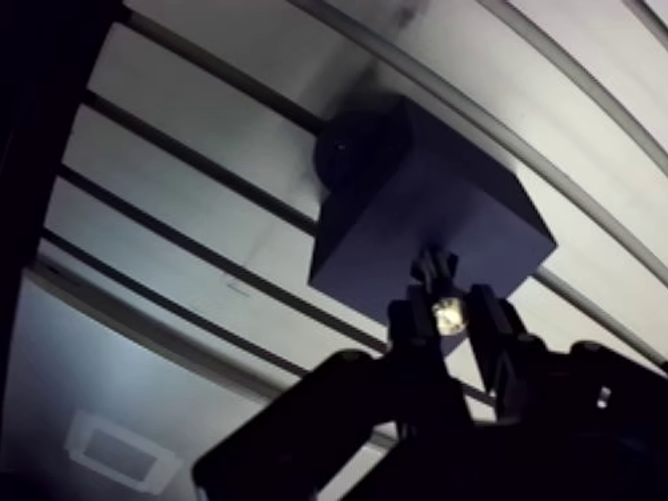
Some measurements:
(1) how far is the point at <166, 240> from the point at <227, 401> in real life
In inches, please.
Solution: 4.9 inches
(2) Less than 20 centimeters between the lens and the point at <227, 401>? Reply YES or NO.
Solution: NO
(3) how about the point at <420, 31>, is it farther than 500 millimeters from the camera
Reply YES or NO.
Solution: NO
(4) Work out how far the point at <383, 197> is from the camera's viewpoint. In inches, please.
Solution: 7.4 inches
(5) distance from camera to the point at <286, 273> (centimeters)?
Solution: 29.5 centimeters
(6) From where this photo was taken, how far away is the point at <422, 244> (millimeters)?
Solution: 198 millimeters
